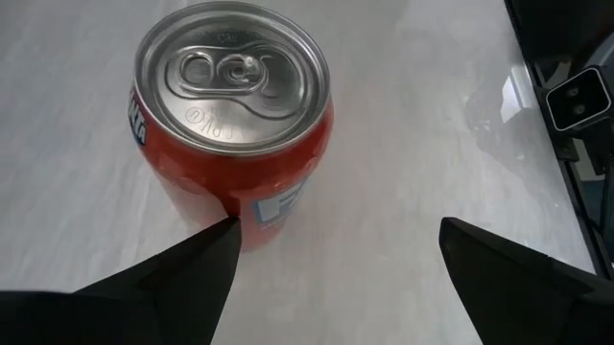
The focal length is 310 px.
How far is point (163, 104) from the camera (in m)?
0.077
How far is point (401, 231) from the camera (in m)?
0.216
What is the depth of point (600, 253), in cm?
24.6
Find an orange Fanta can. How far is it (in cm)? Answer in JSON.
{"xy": [233, 125], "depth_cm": 7.8}
